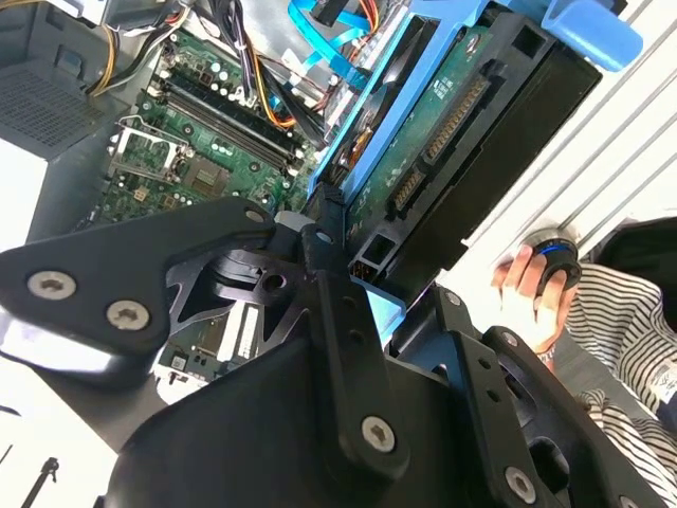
(1) Ranking point (94, 185) and point (565, 62) by distance from the camera, which comes out farther?
Solution: point (94, 185)
(2) How far is point (307, 82) from where the picture was taken, in inches?
Solution: approximately 14.0 inches
(3) am i right that point (547, 83) is further from camera than point (208, 101)
Write 1 for yes and 0 for no.
Solution: 0
(4) If I'm looking through this camera, how far away is point (316, 34), in inches?
Solution: approximately 9.1 inches
(5) How far back from the lens is point (41, 189), in inches?
Solution: approximately 12.1 inches
